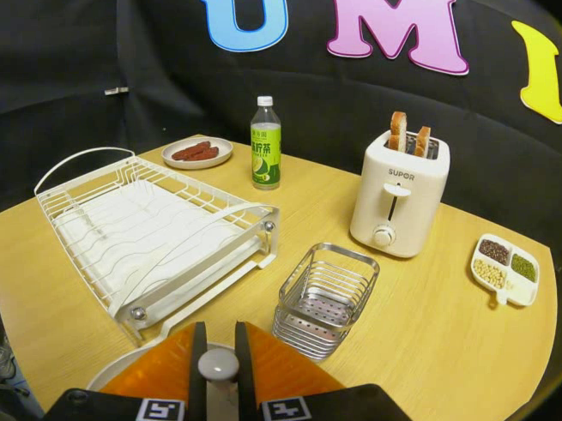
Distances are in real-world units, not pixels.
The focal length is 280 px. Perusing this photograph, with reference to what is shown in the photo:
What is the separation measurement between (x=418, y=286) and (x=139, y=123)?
3.770 ft

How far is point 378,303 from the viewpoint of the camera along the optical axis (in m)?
0.32

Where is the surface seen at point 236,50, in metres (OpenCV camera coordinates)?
(-0.103, -0.539, 0.690)

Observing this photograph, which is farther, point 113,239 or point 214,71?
point 214,71

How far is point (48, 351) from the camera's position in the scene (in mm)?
196

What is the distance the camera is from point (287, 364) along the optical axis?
9.7cm

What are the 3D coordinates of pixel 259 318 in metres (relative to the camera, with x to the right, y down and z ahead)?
(-0.019, 0.138, 0.291)

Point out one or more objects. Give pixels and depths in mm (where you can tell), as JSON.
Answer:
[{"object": "green bottle", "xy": [266, 144], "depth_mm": 504}, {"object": "metal basket", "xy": [326, 298], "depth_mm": 302}, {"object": "plate", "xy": [109, 374]}, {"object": "white toaster", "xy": [398, 194], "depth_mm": 335}, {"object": "wooden table", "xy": [439, 339], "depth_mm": 260}, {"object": "white spoon", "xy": [218, 365]}]

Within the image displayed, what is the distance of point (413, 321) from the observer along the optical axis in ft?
0.95

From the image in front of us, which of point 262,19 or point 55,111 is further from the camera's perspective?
point 55,111

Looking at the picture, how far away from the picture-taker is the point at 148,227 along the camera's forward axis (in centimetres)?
41.9

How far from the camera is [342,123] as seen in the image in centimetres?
68.1

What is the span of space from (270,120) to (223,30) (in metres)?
0.48

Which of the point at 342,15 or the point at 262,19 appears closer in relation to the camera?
the point at 342,15

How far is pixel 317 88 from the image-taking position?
66.1 cm

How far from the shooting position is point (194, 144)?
0.77 meters

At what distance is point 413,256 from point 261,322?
0.26 metres

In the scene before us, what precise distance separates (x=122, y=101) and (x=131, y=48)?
271 mm
